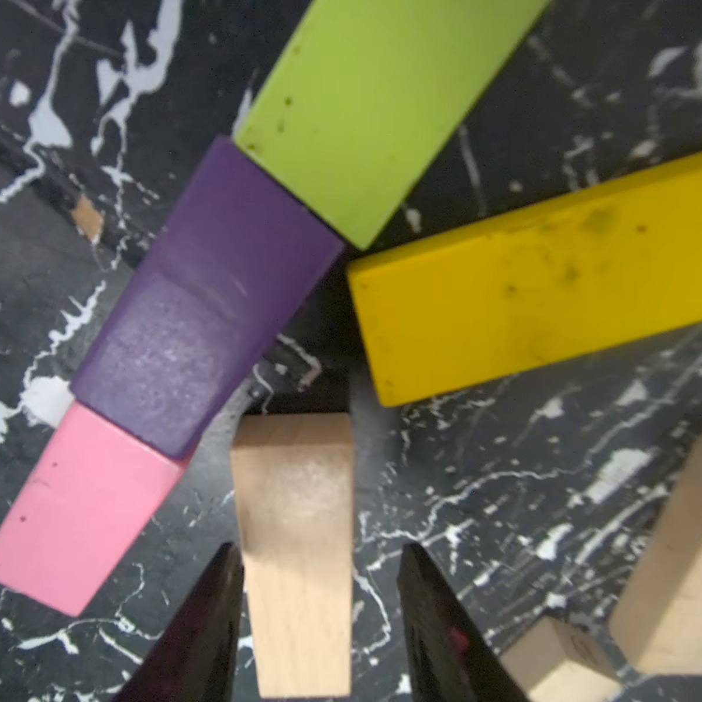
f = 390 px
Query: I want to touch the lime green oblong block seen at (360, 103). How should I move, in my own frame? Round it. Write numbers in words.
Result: right by one centimetre, up by nine centimetres, forward by one centimetre
